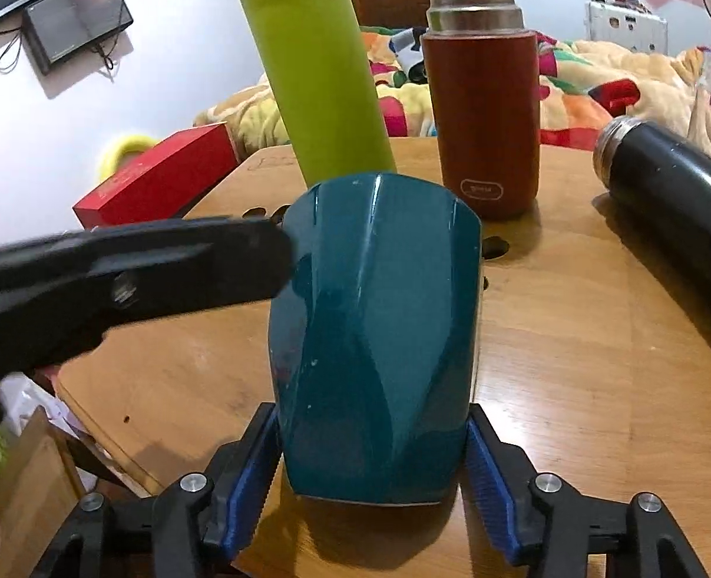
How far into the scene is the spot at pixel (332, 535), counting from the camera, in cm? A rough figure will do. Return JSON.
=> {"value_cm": 11}
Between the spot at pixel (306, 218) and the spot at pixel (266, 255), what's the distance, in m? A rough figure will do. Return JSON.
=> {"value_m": 0.03}
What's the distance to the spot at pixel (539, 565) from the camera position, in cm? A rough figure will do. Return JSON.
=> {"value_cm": 4}
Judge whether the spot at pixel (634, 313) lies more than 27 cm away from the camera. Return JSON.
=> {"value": false}
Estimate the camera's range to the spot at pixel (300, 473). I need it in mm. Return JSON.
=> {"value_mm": 91}
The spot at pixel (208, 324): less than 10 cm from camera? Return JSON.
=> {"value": false}
